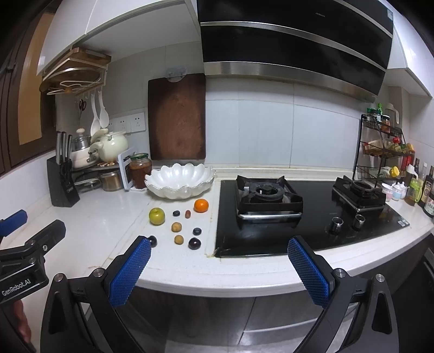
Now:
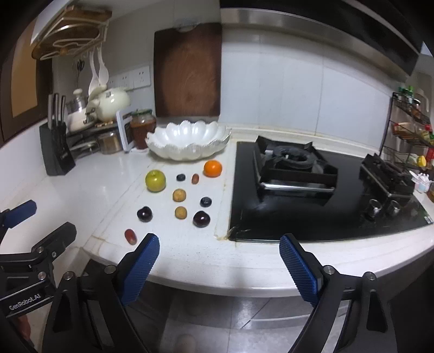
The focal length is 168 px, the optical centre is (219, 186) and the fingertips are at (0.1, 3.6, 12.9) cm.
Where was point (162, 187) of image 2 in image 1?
[163, 221]
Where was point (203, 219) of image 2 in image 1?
[195, 243]
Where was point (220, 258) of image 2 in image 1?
[210, 269]
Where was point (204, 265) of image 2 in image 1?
[199, 273]
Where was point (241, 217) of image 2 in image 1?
[223, 241]
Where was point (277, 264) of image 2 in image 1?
[251, 271]
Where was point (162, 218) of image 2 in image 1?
[165, 244]
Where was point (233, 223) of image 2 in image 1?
[217, 245]
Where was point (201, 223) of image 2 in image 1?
[194, 246]
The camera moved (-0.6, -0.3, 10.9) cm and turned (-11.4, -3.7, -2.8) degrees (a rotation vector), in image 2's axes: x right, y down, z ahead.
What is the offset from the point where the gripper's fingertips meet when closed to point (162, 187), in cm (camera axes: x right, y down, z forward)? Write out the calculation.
Same point in image 1: (163, 221)
Lens distortion: too large to triangulate
Depth: about 35.8 cm
Right of the camera: about -12.6 cm
Down from the camera: about 0.1 cm
From the fingertips = (right, down, depth) - fingertips = (-12.6, 0.1, 35.8) - (0.1, 3.6, 12.9) = (-12.7, -3.5, 22.9) cm
Between the fingers? no
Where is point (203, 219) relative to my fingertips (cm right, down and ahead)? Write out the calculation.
Same point in image 1: (195, 243)
Lens distortion: too large to triangulate
Depth: about 27.4 cm
Right of the camera = (x - centre x) * depth / focal length = (203 - 219) * 27.4 / 168 = -2.6 cm
Down from the camera = (y - centre y) * depth / focal length = (219 - 186) * 27.4 / 168 = 5.4 cm
From the fingertips = (right, down, depth) - fingertips = (-2.6, 5.4, 27.4) - (0.1, 3.6, 12.9) = (-2.7, 1.8, 14.5) cm
Between the fingers? no
